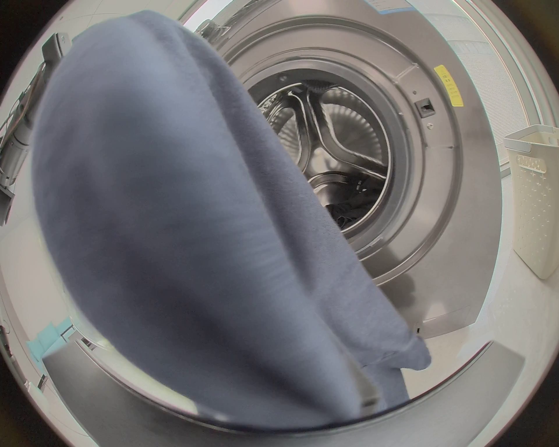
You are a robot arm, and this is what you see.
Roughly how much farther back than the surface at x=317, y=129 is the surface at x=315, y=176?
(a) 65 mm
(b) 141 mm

a

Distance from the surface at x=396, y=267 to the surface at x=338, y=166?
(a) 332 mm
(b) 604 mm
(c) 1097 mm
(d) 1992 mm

a

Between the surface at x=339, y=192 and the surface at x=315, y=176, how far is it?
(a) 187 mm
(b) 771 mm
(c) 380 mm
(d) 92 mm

d

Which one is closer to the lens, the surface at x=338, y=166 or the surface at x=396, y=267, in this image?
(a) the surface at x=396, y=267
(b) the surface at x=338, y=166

a

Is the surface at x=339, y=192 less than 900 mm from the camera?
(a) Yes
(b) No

a

